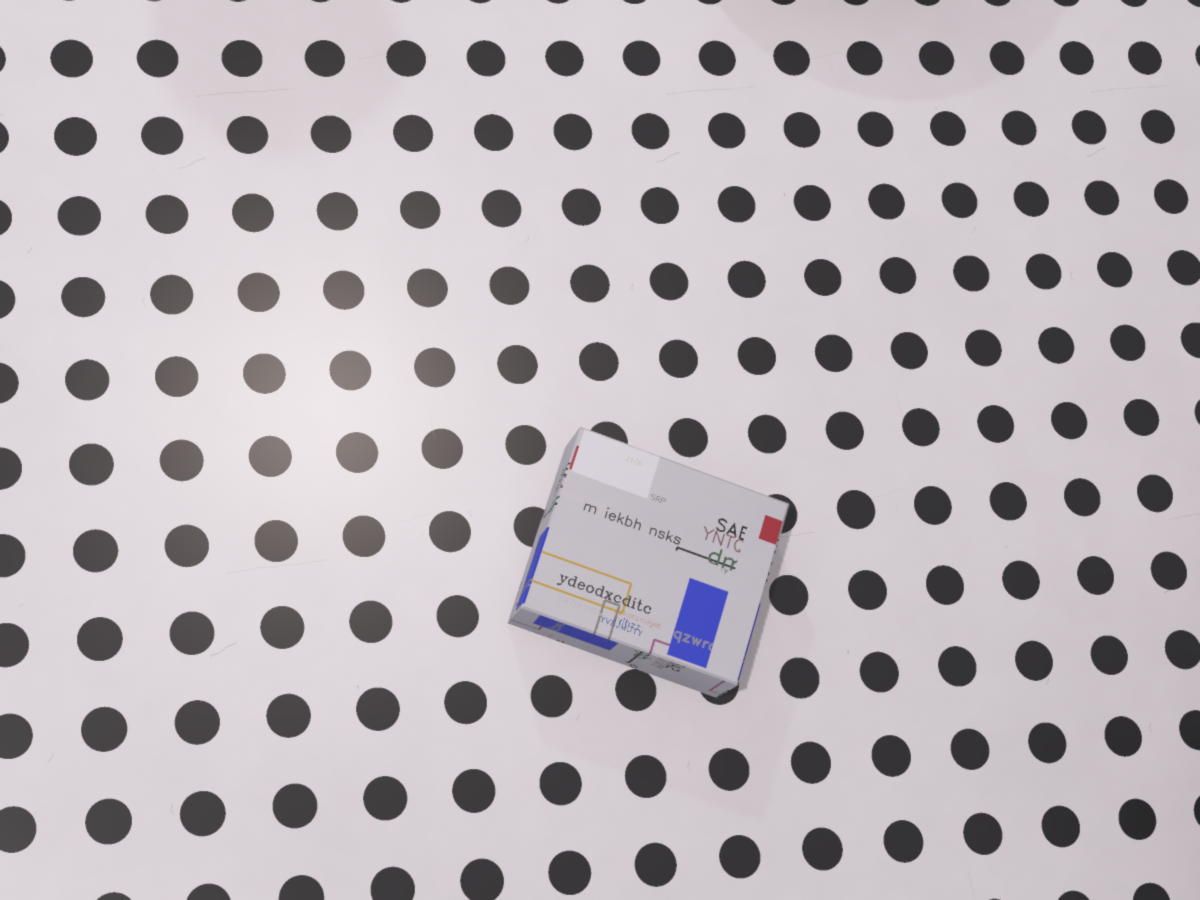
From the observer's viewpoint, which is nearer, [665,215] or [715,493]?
[715,493]

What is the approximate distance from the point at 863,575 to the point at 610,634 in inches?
4.53

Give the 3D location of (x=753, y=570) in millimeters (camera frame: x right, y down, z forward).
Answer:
(56, 44, 783)

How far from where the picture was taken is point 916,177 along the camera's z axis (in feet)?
2.875

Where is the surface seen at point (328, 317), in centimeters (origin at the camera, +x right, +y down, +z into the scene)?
(-10.2, -5.0, 80.4)

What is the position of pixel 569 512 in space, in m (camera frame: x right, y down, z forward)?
(-0.011, 0.023, 0.773)

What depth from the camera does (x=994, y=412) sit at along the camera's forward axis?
85.5 centimetres

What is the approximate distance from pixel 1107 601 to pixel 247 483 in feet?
1.105

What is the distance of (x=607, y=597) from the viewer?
768 mm

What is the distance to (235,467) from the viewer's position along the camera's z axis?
780 millimetres

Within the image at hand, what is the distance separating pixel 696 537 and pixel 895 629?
94 mm

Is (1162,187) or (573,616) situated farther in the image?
(1162,187)

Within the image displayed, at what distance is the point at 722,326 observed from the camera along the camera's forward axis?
0.839 m

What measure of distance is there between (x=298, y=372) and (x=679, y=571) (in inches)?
6.27

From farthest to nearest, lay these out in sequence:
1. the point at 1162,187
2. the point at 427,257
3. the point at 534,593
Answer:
the point at 1162,187, the point at 427,257, the point at 534,593

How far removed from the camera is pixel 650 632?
76.8 centimetres

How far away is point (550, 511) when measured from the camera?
0.780 m

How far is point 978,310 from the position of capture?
0.866 meters

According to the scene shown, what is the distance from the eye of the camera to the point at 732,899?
0.777 metres

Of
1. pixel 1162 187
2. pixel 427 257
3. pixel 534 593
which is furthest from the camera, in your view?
pixel 1162 187
